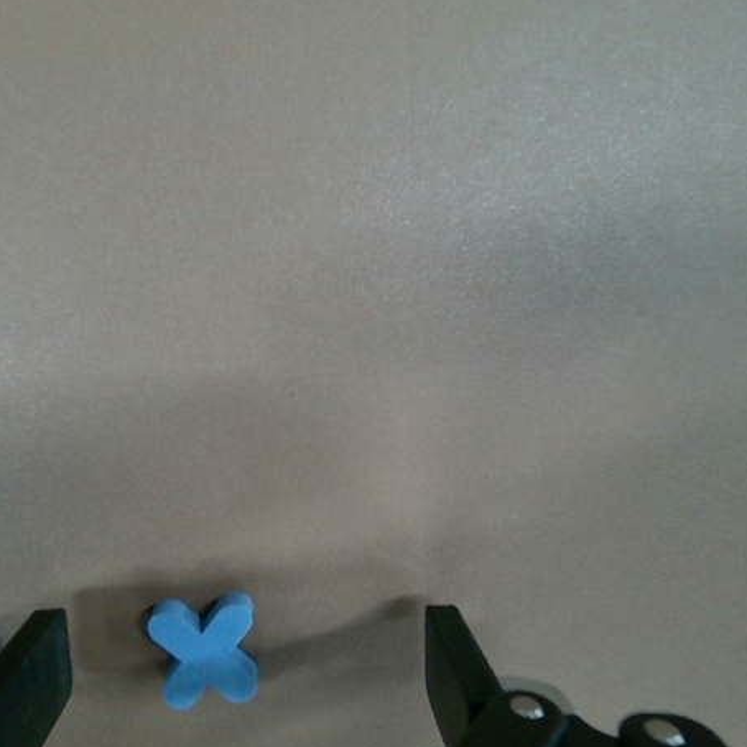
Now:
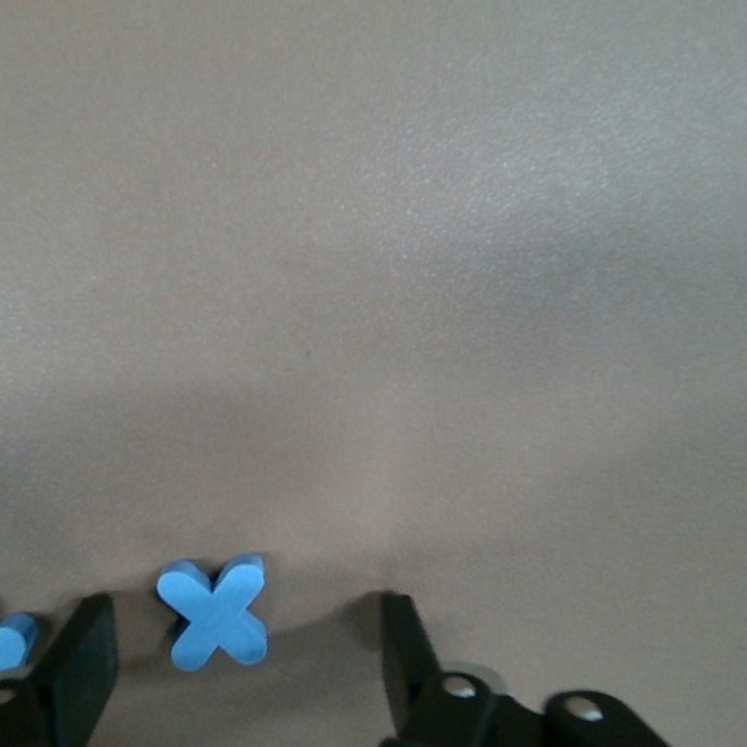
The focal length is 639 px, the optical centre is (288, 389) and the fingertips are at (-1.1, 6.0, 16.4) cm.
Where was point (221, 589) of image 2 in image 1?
[210, 630]
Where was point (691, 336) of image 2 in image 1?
[693, 330]
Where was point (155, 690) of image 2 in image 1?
[145, 724]
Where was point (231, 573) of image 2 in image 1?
[220, 613]
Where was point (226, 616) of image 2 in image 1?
[215, 656]
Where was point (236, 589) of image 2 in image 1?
[225, 629]
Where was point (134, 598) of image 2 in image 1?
[125, 636]
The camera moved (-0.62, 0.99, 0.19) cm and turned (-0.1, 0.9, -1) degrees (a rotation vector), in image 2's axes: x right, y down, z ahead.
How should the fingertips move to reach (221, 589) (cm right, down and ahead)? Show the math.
Match in image 1: (210, 630)
Lens distortion: small
With the camera's turn undone = (210, 630) rotated by (0.1, -0.9, 1) degrees = (196, 628)
Shift in y = 628 − 589 = 39 px
Pixels from centre = 628 − 389 = 239 px
Depth = (focal length × move down − pixels from centre × move ahead) / shift = (639 × 0.99 − 239 × 0.19) / 39 = (632.61 − 45.41) / 39 = 587.2 / 39 = 15.1 cm
Right of the camera = (x − centre x) × depth / focal length = (221 − 288) × 15.1 / 639 = -1.6 cm
Down from the camera = (y − centre y) × depth / focal length = (589 − 389) × 15.1 / 639 = 4.7 cm
From the fingertips = (right, down, depth) − fingertips = (-1.6, 4.7, 15.1) − (-1.1, 6.0, 16.4) = (-0.5, -1.3, -1.3) cm
Between the fingers? maybe
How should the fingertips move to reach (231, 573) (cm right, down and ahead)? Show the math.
Match in image 1: (220, 613)
Lens distortion: small
With the camera's turn undone = (220, 613) rotated by (0.1, -0.9, 1) degrees = (206, 611)
Shift in y = 611 − 573 = 38 px
Pixels from centre = 611 − 389 = 222 px
Depth = (focal length × move down − pixels from centre × move ahead) / shift = (639 × 0.99 − 222 × 0.19) / 38 = (632.61 − 42.18) / 38 = 590.43 / 38 = 15.5 cm
Right of the camera = (x − centre x) × depth / focal length = (231 − 288) × 15.5 / 639 = -1.4 cm
Down from the camera = (y − centre y) × depth / focal length = (573 − 389) × 15.5 / 639 = 4.5 cm
From the fingertips = (right, down, depth) − fingertips = (-1.4, 4.5, 15.5) − (-1.1, 6.0, 16.4) = (-0.3, -1.5, -0.9) cm
Between the fingers? maybe
